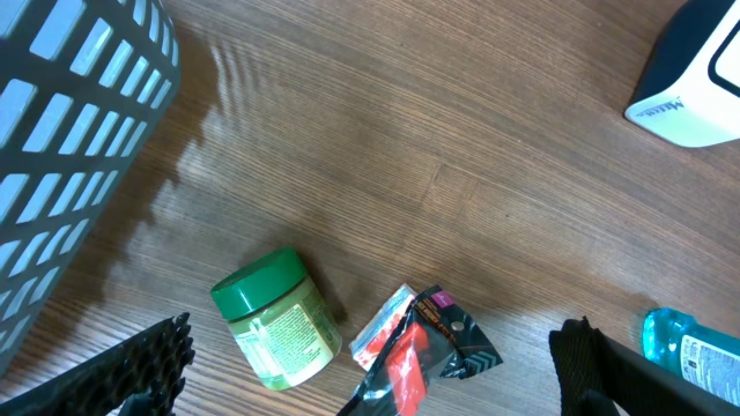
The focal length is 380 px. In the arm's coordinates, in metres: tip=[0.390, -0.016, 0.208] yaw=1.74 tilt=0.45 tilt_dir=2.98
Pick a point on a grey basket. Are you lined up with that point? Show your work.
Grey basket: at (90, 64)
Spot straight below the gripper: (328, 240)
Offset right in the image ≈ -0.106 m
Offset up in the image ≈ 0.091 m
Image right, in the arm's axes = (cos(yaw), sin(yaw)) = (cos(1.74), sin(1.74)) = (-0.168, 0.986)
Image up, in the arm's axes = (-sin(yaw), cos(yaw)) = (-0.986, -0.168)
Move = offset right × image right + offset up × image up = -0.106 × (-0.168, 0.986) + 0.091 × (-0.986, -0.168) = (-0.072, -0.120) m
Target = tip + move = (0.390, -0.016) + (-0.072, -0.120) = (0.318, -0.136) m
Length of the move = √((-0.072)² + (-0.120)²) = 0.140 m
Lined up (within 0.02 m)? 0.140 ≥ 0.02, so no
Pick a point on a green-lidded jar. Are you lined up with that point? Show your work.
Green-lidded jar: at (268, 299)
Spot straight below the gripper: (328, 240)
Offset right in the image ≈ -0.042 m
Offset up in the image ≈ -0.031 m
Image right, in the arm's axes = (cos(yaw), sin(yaw)) = (cos(1.74), sin(1.74)) = (-0.168, 0.986)
Image up, in the arm's axes = (-sin(yaw), cos(yaw)) = (-0.986, -0.168)
Move = offset right × image right + offset up × image up = -0.042 × (-0.168, 0.986) + (-0.031) × (-0.986, -0.168) = (0.038, -0.036) m
Target = tip + move = (0.390, -0.016) + (0.038, -0.036) = (0.428, -0.052) m
Length of the move = √(0.038² + (-0.036)²) = 0.052 m
Lined up (within 0.02 m)? 0.052 ≥ 0.02, so no
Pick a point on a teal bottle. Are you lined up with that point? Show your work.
Teal bottle: at (692, 350)
Spot straight below the gripper: (328, 240)
Offset right in the image ≈ 0.314 m
Offset up in the image ≈ -0.094 m
Image right, in the arm's axes = (cos(yaw), sin(yaw)) = (cos(1.74), sin(1.74)) = (-0.168, 0.986)
Image up, in the arm's axes = (-sin(yaw), cos(yaw)) = (-0.986, -0.168)
Move = offset right × image right + offset up × image up = 0.314 × (-0.168, 0.986) + (-0.094) × (-0.986, -0.168) = (0.040, 0.325) m
Target = tip + move = (0.390, -0.016) + (0.040, 0.325) = (0.430, 0.309) m
Length of the move = √(0.040² + 0.325²) = 0.327 m
Lined up (within 0.02 m)? 0.327 ≥ 0.02, so no
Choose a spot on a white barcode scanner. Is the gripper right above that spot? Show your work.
White barcode scanner: at (685, 105)
Spot straight below the gripper: (328, 240)
Offset right in the image ≈ 0.283 m
Offset up in the image ≈ 0.113 m
Image right, in the arm's axes = (cos(yaw), sin(yaw)) = (cos(1.74), sin(1.74)) = (-0.168, 0.986)
Image up, in the arm's axes = (-sin(yaw), cos(yaw)) = (-0.986, -0.168)
Move = offset right × image right + offset up × image up = 0.283 × (-0.168, 0.986) + 0.113 × (-0.986, -0.168) = (-0.159, 0.260) m
Target = tip + move = (0.390, -0.016) + (-0.159, 0.260) = (0.231, 0.244) m
Length of the move = √((-0.159)² + 0.260²) = 0.305 m
Lined up (within 0.02 m)? 0.305 ≥ 0.02, so no
